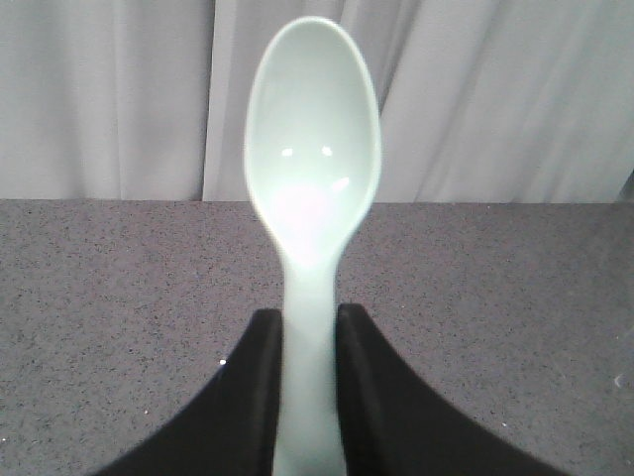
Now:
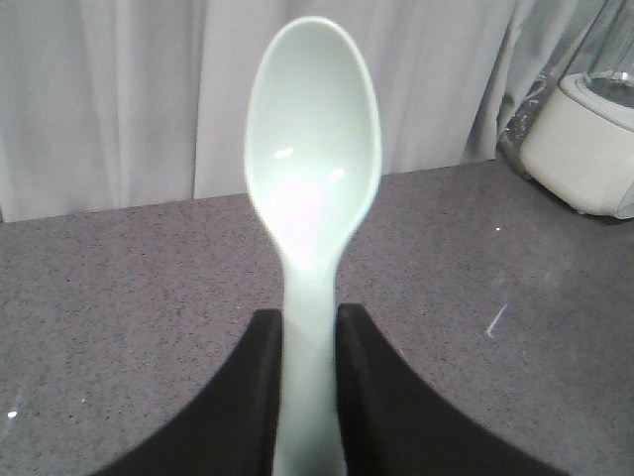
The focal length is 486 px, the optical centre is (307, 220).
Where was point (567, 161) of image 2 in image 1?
out of view
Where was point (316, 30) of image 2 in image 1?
moved
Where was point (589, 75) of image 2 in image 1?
out of view
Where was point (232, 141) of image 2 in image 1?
[404, 153]
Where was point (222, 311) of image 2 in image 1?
[388, 308]
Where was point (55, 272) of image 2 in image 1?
[246, 249]
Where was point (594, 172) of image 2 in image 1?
out of view
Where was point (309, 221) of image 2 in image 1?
moved
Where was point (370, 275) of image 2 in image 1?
[528, 298]
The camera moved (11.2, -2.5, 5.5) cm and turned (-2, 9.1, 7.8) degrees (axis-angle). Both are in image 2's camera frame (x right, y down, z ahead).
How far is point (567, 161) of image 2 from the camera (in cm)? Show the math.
Match in image 1: out of view, so can't triangulate
Estimated depth ≈ 78.0 cm
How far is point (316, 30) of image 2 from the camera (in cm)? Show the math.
Match in image 1: it moved, so can't triangulate
Estimated depth ≈ 13.6 cm
